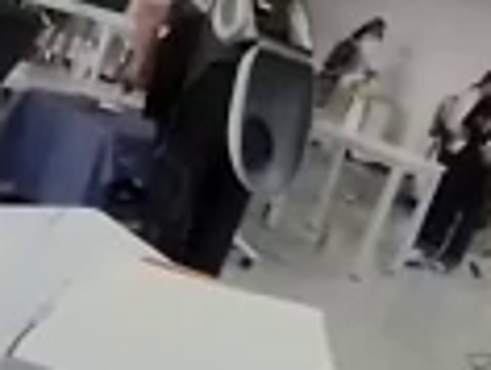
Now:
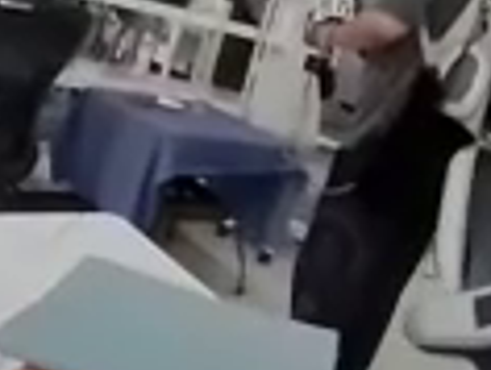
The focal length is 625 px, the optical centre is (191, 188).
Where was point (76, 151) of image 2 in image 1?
[19, 153]
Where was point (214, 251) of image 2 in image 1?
hidden
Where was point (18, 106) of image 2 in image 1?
out of view
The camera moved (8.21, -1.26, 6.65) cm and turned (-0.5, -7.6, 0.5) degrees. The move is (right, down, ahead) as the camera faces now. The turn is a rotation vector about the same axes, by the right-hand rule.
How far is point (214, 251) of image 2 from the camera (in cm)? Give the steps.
In image 1: hidden, so can't triangulate
Depth by eye ~ 291.2 cm
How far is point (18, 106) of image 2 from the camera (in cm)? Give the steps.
In image 1: out of view, so can't triangulate
Depth by eye ~ 186.6 cm
